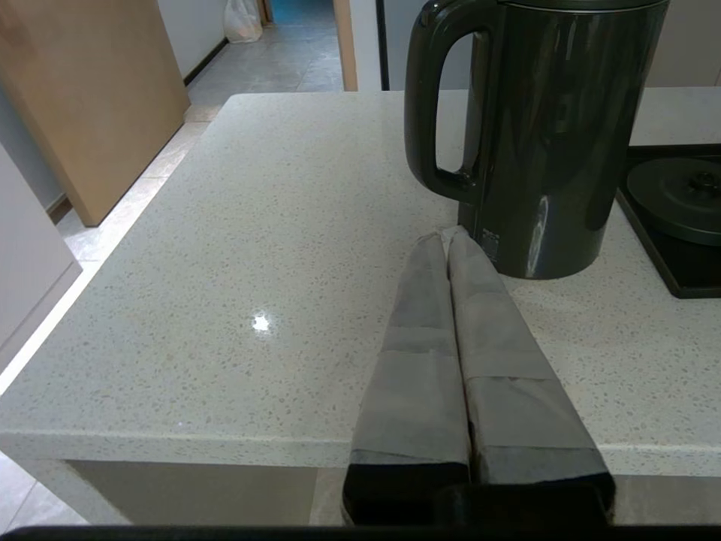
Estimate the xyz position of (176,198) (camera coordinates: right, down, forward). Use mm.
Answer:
(-219, -86, 608)

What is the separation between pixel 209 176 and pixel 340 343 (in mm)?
342

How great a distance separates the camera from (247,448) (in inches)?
13.66

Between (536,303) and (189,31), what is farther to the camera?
(189,31)

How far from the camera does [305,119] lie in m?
0.749

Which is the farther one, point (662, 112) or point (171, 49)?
point (171, 49)

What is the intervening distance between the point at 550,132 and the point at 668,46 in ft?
6.095

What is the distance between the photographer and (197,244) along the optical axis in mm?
536

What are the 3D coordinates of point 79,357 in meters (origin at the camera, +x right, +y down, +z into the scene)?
(-0.235, 0.073, 0.429)

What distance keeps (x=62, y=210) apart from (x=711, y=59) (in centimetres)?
282.3

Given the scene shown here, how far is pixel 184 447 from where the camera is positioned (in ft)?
1.177

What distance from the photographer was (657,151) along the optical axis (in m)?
0.575

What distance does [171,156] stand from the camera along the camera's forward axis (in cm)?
287.3

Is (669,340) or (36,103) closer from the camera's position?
(669,340)

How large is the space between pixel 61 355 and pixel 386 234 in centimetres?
31.2

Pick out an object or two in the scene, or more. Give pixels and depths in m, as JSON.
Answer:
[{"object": "kettle", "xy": [550, 136], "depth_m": 0.354}]

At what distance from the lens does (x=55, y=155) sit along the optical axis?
6.902 feet

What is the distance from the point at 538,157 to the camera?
1.203ft
